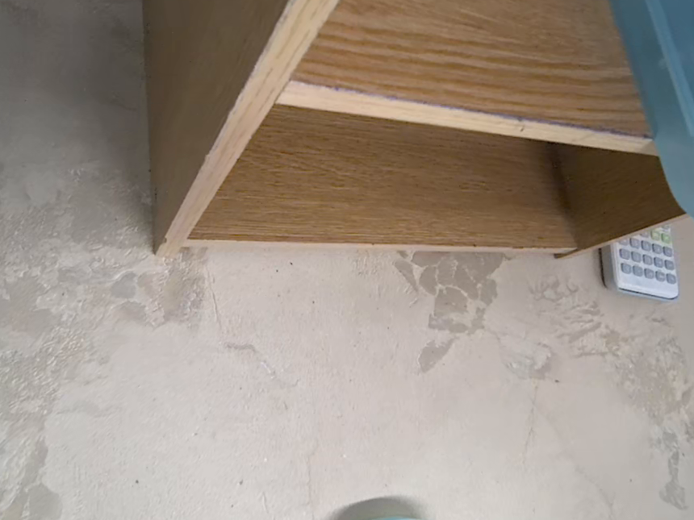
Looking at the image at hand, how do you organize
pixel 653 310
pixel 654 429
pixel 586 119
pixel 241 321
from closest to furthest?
pixel 586 119
pixel 241 321
pixel 654 429
pixel 653 310

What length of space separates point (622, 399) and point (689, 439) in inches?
3.23

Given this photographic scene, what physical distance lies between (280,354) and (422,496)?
0.123 m

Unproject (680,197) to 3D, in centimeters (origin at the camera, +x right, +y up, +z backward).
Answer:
(13.1, 2.2, -22.3)

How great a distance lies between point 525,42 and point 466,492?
0.846 feet

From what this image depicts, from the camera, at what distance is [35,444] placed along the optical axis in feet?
0.808

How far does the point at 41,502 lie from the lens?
0.241m

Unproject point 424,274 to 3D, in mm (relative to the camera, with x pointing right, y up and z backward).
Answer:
(52, -10, -377)

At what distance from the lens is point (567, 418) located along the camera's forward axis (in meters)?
0.402

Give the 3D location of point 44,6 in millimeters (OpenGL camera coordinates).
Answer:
(-171, 133, -305)

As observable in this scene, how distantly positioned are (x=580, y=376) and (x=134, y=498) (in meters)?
0.327

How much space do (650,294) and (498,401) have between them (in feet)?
0.595

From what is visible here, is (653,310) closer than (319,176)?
No

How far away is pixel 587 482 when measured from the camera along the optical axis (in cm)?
39.5

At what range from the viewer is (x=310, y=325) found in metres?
0.328

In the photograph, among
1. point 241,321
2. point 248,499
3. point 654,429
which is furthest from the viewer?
point 654,429

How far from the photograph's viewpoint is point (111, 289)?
0.280 m

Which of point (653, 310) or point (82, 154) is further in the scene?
point (653, 310)

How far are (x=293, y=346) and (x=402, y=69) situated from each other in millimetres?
185

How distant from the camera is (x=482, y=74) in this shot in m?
0.191

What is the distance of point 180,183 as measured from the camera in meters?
0.235

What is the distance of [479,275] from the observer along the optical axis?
1.311 feet

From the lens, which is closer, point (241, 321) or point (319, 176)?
point (241, 321)
